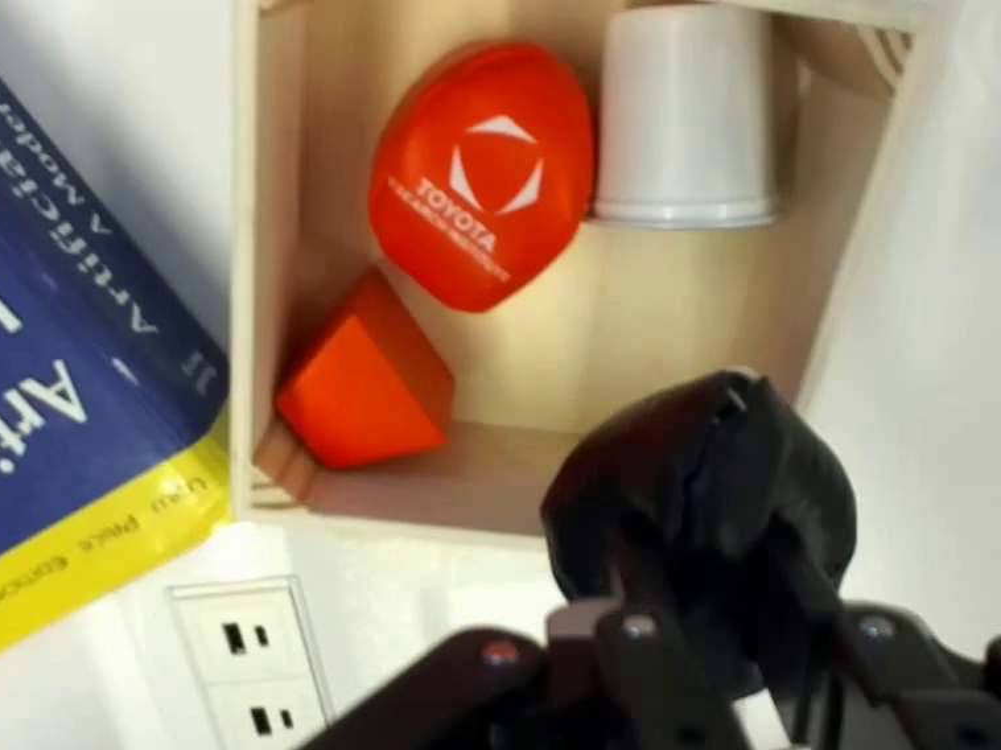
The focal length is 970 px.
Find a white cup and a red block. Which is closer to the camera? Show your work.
White cup: pixel (686, 112), depth ≈ 21.1 cm
Red block: pixel (369, 375), depth ≈ 23.5 cm
Comparison: 21.1 < 23.5
Answer: white cup
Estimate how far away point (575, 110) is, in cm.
21.3
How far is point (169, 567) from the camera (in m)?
0.31
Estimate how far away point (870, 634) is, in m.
0.12
